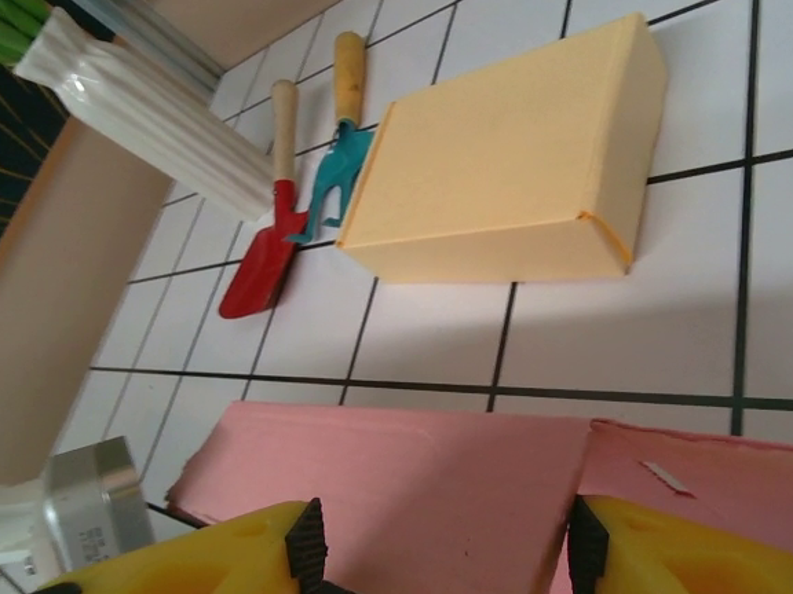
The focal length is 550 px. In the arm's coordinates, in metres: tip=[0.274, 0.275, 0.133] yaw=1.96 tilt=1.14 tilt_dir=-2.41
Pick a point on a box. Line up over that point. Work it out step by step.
Box: at (505, 173)
Where the gripper would land: (458, 531)
Error right in the image: about -0.018 m, after correcting for the viewing angle (in raw pixels, the point is right of the landing spot)
Error up in the image: about 0.163 m
Image right, in the arm's axes = (cos(yaw), sin(yaw)) = (cos(1.96), sin(1.96)) = (-0.379, 0.925)
Image up, in the arm's axes = (-sin(yaw), cos(yaw)) = (-0.925, -0.379)
Move = error right * image right + error up * image up = -0.018 * (-0.379, 0.925) + 0.163 * (-0.925, -0.379) = (-0.144, -0.078) m
New position = tip + move = (0.274, 0.275) + (-0.144, -0.078) = (0.130, 0.197) m
Distance to move = sqrt((-0.144)^2 + (-0.078)^2) = 0.164 m
Lined up before moving (within 0.02 m)? 0.164 >= 0.02, so no
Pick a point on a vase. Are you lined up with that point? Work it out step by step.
Vase: at (108, 87)
Where the gripper would land: (458, 531)
Error right in the image: about -0.244 m
Error up in the image: about 0.307 m
Image right, in the arm's axes = (cos(yaw), sin(yaw)) = (cos(1.96), sin(1.96)) = (-0.379, 0.925)
Image up, in the arm's axes = (-sin(yaw), cos(yaw)) = (-0.925, -0.379)
Move = error right * image right + error up * image up = -0.244 * (-0.379, 0.925) + 0.307 * (-0.925, -0.379) = (-0.191, -0.342) m
New position = tip + move = (0.274, 0.275) + (-0.191, -0.342) = (0.083, -0.067) m
Distance to move = sqrt((-0.191)^2 + (-0.342)^2) = 0.392 m
Lined up (within 0.02 m)? 0.392 >= 0.02, so no
